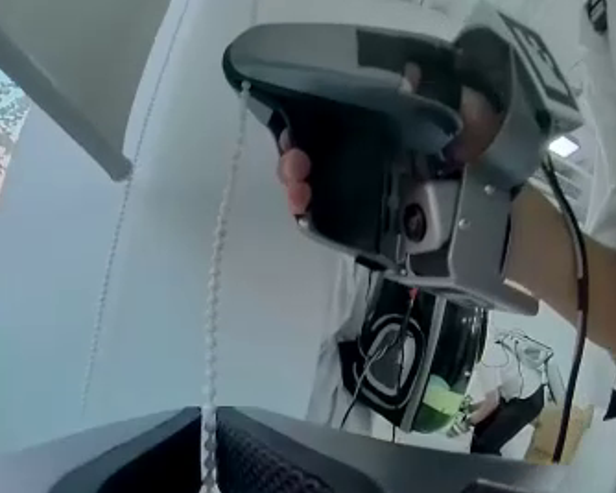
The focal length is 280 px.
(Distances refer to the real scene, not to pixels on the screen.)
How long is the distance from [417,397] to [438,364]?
78 mm

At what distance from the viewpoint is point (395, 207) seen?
0.521 feet

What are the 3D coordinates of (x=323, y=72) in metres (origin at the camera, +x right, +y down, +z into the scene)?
(0.011, -0.077, 0.121)

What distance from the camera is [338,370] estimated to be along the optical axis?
0.625 meters

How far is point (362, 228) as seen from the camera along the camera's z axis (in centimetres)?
16.2

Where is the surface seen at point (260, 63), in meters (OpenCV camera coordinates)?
(-0.017, -0.087, 0.122)

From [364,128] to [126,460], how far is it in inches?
6.77

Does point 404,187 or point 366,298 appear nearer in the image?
point 404,187

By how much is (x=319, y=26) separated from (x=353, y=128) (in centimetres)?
5.3

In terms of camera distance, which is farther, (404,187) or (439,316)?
(439,316)

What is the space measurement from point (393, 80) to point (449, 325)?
1.952ft

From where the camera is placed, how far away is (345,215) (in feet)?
0.530

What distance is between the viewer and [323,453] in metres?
0.066

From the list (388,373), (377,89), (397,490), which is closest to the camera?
(397,490)

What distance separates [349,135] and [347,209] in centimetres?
4.0

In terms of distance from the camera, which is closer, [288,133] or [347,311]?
[288,133]

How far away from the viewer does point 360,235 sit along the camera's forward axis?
6.37 inches

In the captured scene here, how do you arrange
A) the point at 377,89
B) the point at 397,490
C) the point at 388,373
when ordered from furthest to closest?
the point at 388,373 > the point at 377,89 > the point at 397,490

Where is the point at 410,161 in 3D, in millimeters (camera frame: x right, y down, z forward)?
(54, -44, 151)

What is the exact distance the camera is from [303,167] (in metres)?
0.154

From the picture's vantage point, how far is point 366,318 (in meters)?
0.648

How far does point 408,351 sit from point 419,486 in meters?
0.594

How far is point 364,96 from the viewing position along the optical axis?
0.432 ft
